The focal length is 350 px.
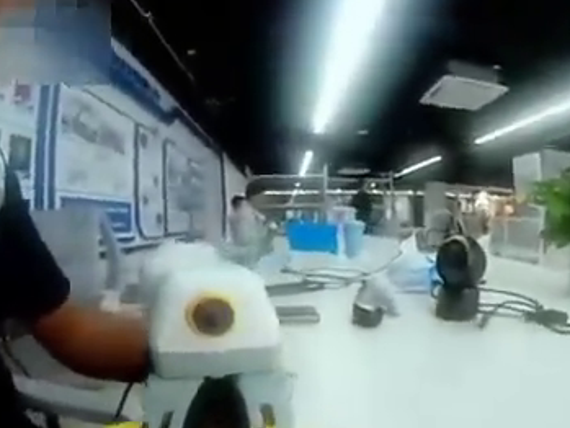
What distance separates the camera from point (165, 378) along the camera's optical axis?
174mm

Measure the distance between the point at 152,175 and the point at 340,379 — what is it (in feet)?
9.922

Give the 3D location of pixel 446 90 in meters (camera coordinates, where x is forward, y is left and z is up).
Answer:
(3.471, -1.873, 1.423)

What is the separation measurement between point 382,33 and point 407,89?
1.175 meters

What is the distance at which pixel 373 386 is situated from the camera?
31.1 centimetres

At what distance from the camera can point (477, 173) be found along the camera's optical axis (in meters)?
4.723

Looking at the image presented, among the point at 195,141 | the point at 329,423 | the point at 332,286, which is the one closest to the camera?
the point at 329,423

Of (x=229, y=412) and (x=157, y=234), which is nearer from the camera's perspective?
(x=229, y=412)

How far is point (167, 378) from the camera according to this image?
174 millimetres

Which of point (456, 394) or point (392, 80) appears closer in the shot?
point (456, 394)

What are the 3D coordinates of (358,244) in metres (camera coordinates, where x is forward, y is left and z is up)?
(1.518, -0.329, -0.127)

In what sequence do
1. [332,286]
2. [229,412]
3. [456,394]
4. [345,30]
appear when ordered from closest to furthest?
1. [229,412]
2. [456,394]
3. [332,286]
4. [345,30]

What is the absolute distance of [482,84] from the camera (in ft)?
10.354

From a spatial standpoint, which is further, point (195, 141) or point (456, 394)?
point (195, 141)

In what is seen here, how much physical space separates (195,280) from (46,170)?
1.840m

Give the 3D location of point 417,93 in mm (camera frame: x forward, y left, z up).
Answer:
(3925, -1680, 1505)

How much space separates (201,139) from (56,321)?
447.5 centimetres

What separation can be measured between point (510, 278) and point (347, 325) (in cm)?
74.5

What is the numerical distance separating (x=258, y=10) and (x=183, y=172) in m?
2.074

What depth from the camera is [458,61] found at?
3.147 meters

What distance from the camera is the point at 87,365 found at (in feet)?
1.031

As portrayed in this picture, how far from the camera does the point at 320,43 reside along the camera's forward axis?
3045 mm

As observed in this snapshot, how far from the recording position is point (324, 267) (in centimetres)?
110.6
